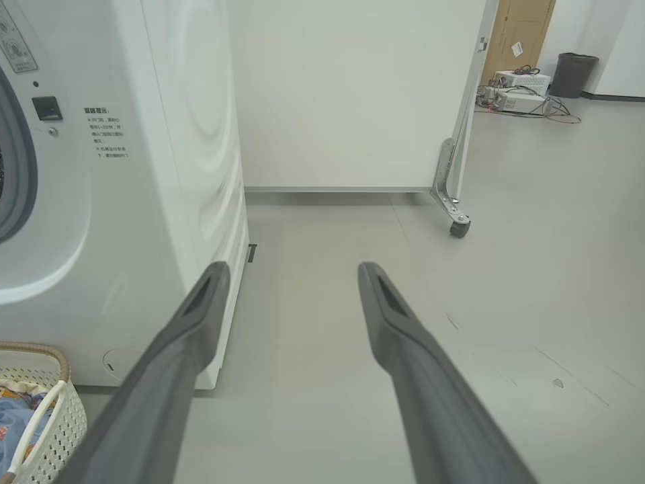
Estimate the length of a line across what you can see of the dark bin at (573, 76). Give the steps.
True size ≈ 23.0 cm
Endpoints: (556, 71), (587, 80)
Size in the image = √((587 - 556)² + (80 - 71)²) = 32 px
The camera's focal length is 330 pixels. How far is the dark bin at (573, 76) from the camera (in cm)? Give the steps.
Distance from the camera = focal length × true size / size in the image = 330 × 23.0 / 32 = 237.2 cm
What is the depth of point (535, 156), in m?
1.45
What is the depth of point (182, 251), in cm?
39.8
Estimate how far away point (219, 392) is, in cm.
59.2
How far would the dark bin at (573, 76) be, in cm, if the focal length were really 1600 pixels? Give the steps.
Distance from the camera = focal length × true size / size in the image = 1600 × 23.0 / 32 = 1150.0 cm
